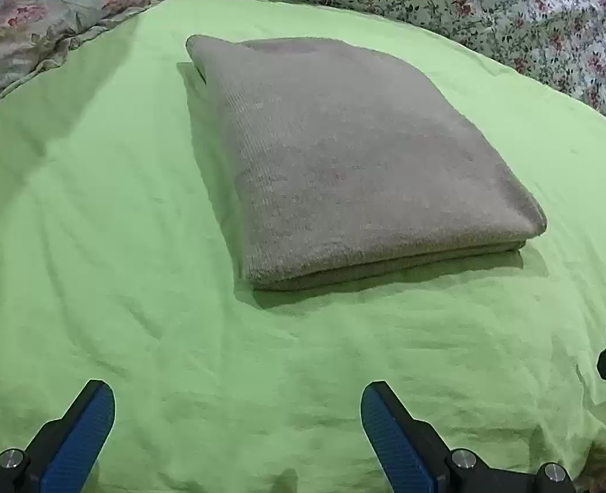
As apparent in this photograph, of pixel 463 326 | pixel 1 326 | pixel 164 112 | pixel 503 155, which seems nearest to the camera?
pixel 1 326

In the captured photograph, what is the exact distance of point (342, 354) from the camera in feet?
0.604

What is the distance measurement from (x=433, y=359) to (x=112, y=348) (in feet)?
0.583

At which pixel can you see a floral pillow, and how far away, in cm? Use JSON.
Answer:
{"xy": [13, 31], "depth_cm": 28.8}

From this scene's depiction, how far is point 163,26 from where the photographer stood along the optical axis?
422 millimetres

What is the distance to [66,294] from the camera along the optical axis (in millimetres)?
168

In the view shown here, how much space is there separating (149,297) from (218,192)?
0.305 ft

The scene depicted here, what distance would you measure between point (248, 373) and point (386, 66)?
342mm

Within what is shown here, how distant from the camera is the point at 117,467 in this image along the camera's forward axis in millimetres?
127

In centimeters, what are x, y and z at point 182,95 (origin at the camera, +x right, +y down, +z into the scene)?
(-11.3, -15.3, 32.3)

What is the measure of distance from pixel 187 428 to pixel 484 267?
22.8cm

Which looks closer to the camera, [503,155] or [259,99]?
[259,99]

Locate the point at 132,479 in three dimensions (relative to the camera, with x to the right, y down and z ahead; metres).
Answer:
(-0.076, 0.107, 0.127)

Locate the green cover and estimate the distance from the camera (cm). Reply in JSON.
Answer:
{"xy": [69, 257], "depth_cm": 18.3}

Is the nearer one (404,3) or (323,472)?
(323,472)

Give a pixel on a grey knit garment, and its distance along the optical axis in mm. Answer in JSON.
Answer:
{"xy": [354, 160], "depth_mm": 220}

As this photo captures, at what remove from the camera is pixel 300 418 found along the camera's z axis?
16.0 cm

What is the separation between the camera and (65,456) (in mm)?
61

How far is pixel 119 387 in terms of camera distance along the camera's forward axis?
14.7cm

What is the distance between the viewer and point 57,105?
0.296m
